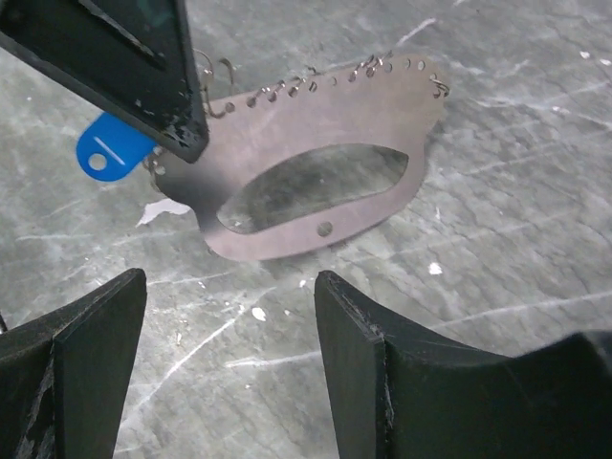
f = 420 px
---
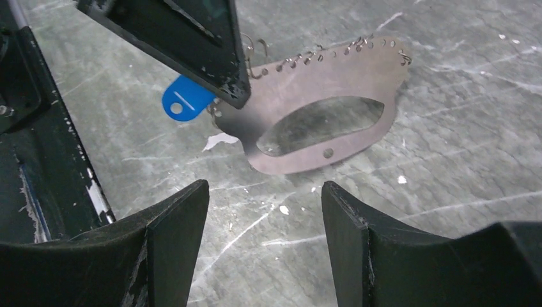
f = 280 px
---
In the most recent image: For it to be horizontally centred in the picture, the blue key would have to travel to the right.
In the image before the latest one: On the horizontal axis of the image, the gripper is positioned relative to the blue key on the right.
